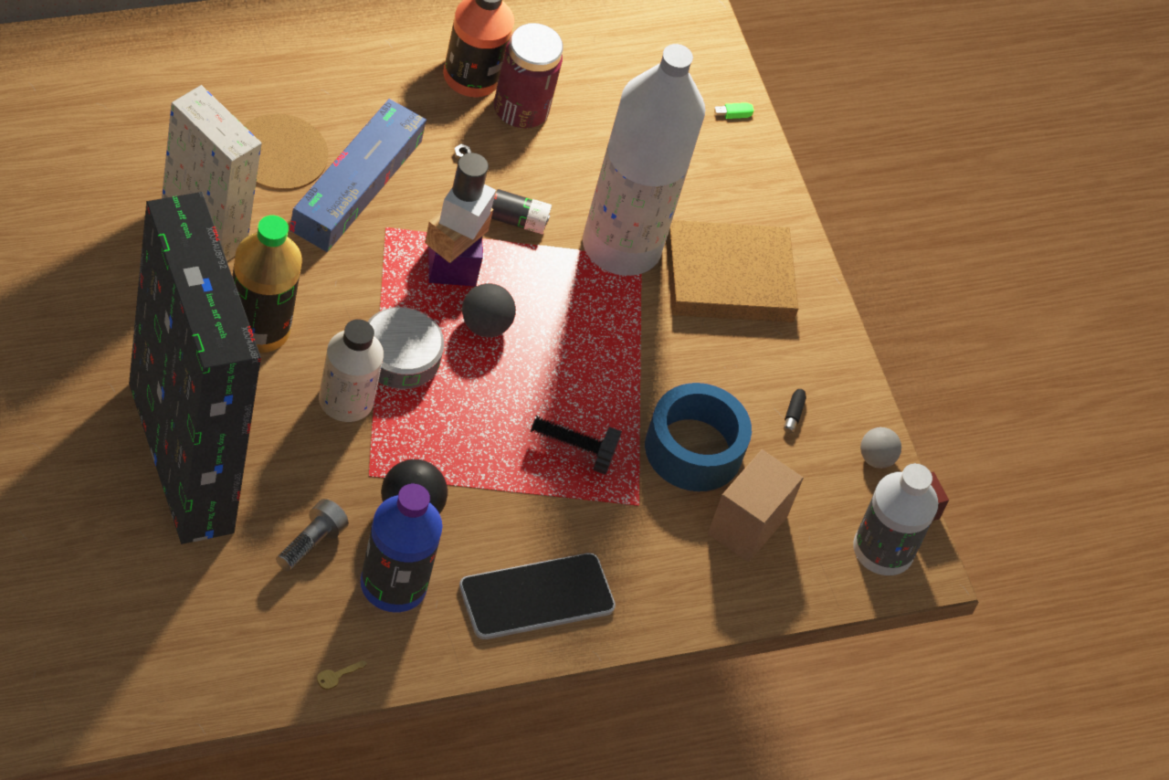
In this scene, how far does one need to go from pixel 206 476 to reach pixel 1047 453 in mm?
1752

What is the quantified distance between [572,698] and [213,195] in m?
1.11

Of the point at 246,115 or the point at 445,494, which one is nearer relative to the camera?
the point at 445,494

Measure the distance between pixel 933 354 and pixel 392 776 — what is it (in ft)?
3.46

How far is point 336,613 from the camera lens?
3150mm

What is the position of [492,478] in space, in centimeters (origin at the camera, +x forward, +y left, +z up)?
(327.1, 9.3, -9.0)

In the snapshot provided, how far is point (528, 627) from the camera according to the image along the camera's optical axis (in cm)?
316.9

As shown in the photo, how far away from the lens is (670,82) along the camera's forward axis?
323.3 centimetres

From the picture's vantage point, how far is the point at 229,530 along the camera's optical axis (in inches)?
124.92

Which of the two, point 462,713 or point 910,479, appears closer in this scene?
point 910,479

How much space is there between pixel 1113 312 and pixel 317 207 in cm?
166.7

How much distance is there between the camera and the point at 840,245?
183.40 inches

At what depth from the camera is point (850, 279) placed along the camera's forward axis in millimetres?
4626

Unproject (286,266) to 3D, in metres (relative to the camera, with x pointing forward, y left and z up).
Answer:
(3.216, 0.298, 0.124)

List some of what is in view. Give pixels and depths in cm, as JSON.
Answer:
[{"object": "key", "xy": [334, 677], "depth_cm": 310.5}, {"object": "box", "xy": [213, 163], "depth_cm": 325.3}]

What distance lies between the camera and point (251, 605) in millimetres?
3139

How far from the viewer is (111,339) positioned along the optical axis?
10.793 feet

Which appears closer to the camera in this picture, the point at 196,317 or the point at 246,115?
the point at 196,317
